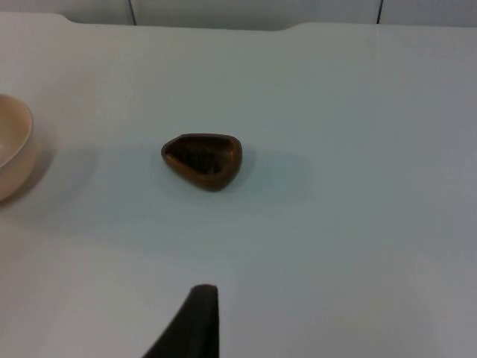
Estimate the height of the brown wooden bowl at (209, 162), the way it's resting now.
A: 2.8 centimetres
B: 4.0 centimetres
A

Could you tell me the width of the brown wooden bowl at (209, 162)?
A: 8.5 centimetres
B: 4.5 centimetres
A

